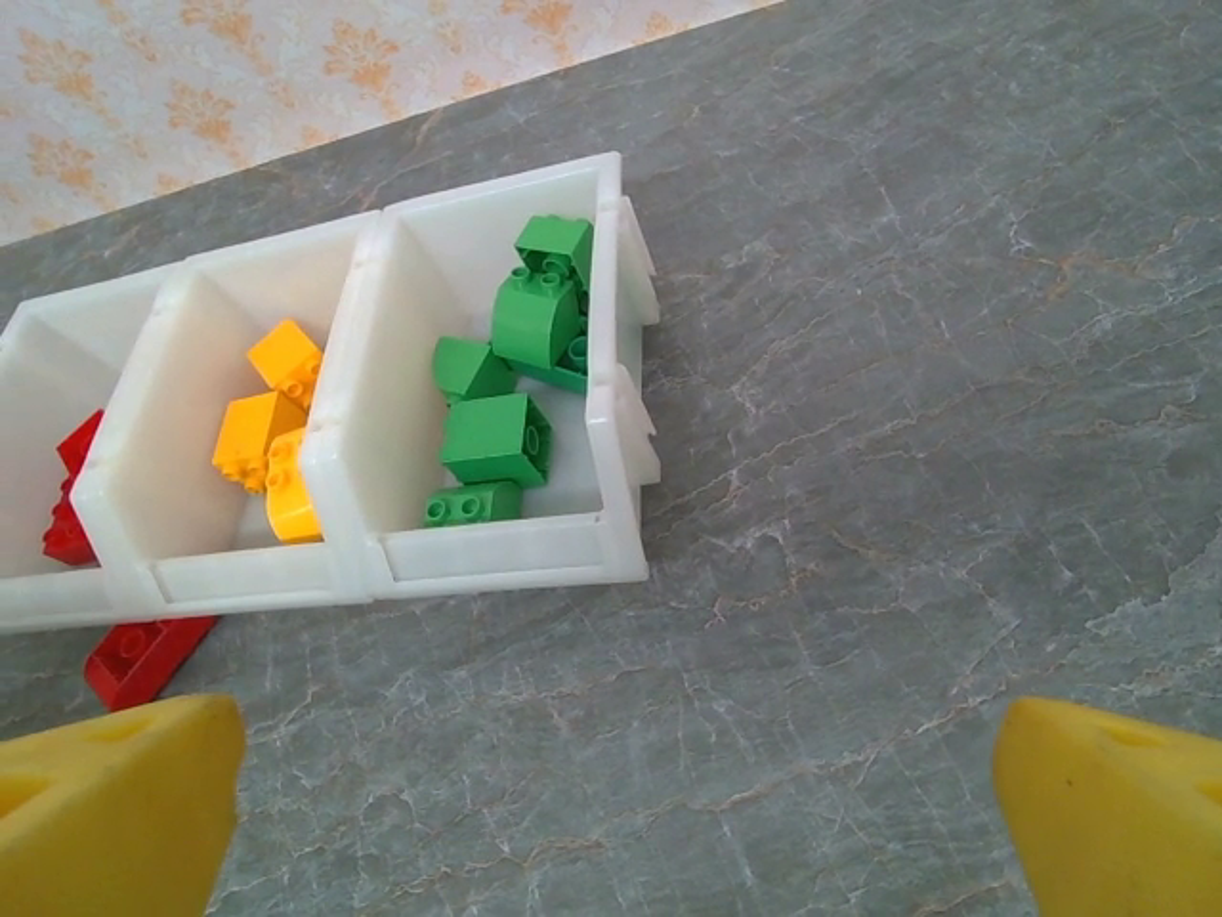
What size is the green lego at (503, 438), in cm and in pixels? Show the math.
Physical size ≈ 4.7 cm
Endpoints: (446, 435), (551, 442)
Size in the image = √((551 - 446)² + (442 - 435)²) = 105 px
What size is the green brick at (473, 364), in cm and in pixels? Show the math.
Physical size ≈ 3.3 cm
Endpoints: (435, 372), (502, 359)
Size in the image = √((502 - 435)² + (372 - 359)²) = 68 px
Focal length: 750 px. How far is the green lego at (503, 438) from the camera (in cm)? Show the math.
Depth = focal length · physical size / size in the image = 750 · 4.7 / 105 = 33.6 cm
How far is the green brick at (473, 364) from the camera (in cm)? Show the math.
Depth = focal length · physical size / size in the image = 750 · 3.3 / 68 = 36.4 cm
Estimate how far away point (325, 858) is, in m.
0.29
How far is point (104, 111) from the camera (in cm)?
57.2
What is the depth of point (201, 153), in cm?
60.1
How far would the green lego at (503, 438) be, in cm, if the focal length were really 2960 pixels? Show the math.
Depth = focal length · physical size / size in the image = 2960 · 4.7 / 105 = 132.5 cm
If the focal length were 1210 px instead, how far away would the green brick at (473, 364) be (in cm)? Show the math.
Depth = focal length · physical size / size in the image = 1210 · 3.3 / 68 = 58.7 cm
